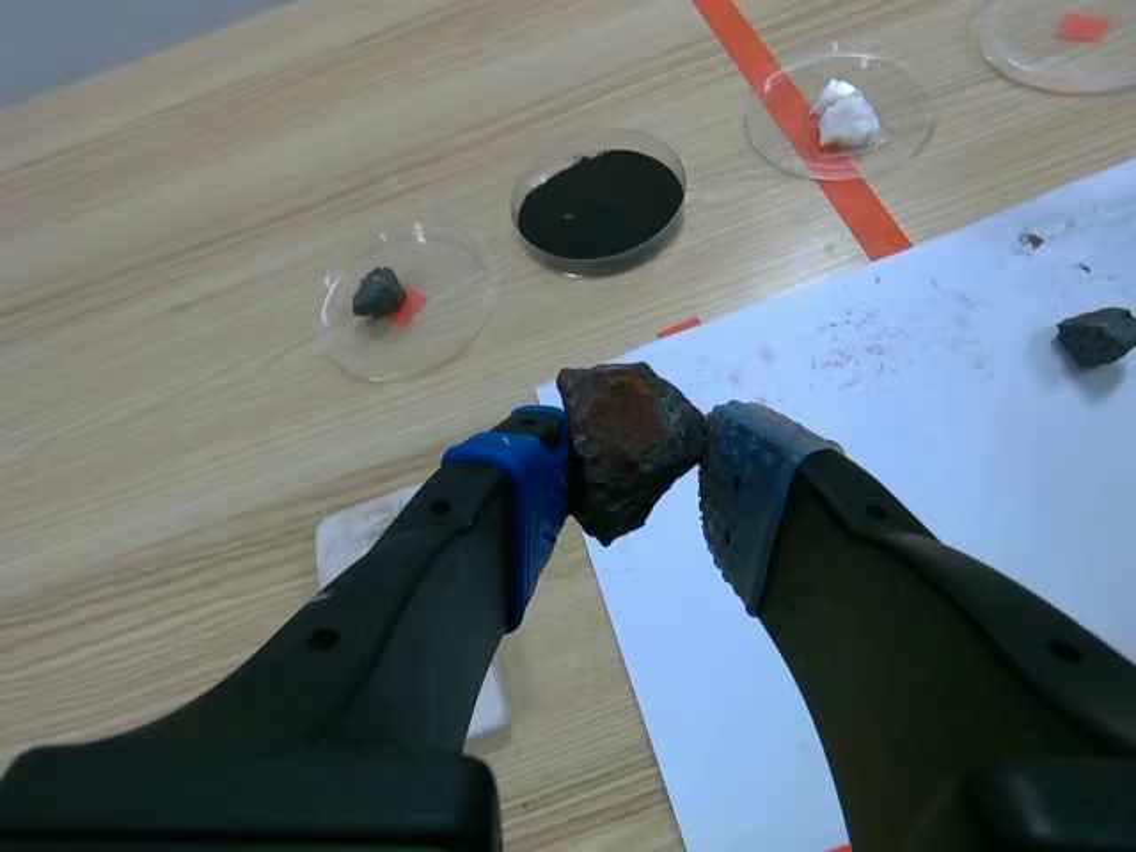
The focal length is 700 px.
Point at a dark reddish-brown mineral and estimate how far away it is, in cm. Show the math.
Location: (636, 430)
Endpoints: (577, 457), (704, 444)
Size in pixels = √((704 − 577)² + (457 − 444)²) = 128 px
Real size ≈ 2.4 cm
Distance = focal length × real size / size in pixels = 700 × 2.4 / 128 = 13.1 cm
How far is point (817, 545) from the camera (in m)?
0.10
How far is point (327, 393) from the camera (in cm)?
33.6
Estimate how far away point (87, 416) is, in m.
0.36
